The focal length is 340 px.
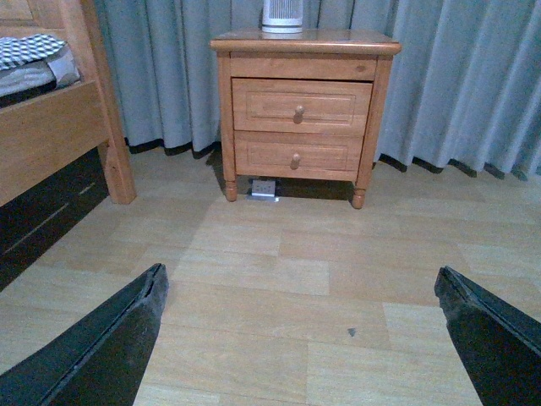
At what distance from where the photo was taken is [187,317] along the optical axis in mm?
722

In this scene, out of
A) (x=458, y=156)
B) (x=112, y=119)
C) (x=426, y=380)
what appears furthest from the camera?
(x=458, y=156)

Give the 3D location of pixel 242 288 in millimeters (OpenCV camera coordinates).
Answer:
(-66, 191, 798)

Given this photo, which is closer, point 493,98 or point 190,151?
point 493,98

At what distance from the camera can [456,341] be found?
0.091 meters

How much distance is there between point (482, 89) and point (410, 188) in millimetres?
393

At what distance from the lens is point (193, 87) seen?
46.04 inches

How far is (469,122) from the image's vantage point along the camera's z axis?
1184 millimetres

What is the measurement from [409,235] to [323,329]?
0.445 m

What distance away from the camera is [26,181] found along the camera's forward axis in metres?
0.694

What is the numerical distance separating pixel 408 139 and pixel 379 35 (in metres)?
0.419

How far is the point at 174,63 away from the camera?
45.76 inches

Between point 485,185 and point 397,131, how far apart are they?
1.273 feet

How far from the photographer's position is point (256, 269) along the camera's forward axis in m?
0.858

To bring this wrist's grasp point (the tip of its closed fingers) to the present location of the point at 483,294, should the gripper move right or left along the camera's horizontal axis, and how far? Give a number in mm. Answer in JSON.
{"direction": "right", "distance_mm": 45}

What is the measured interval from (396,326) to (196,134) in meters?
0.946

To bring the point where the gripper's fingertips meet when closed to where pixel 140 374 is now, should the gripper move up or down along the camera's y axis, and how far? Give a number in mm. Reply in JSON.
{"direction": "down", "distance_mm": 22}

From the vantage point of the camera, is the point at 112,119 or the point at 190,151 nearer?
the point at 112,119

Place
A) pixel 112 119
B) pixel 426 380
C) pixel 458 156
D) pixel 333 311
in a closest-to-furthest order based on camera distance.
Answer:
pixel 426 380 → pixel 333 311 → pixel 112 119 → pixel 458 156

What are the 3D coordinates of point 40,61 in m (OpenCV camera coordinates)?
(-0.504, -0.321, 0.733)

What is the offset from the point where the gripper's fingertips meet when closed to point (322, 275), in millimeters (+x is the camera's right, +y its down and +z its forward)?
(121, 146, 736)

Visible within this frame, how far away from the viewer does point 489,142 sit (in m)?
1.194

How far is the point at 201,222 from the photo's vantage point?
3.408 feet

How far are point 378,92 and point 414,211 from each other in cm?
43.1

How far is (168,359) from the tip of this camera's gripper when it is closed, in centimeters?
63.1

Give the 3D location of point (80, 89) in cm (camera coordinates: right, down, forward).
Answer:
(-46.3, -29.0, 81.8)

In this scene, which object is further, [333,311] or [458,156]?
[458,156]
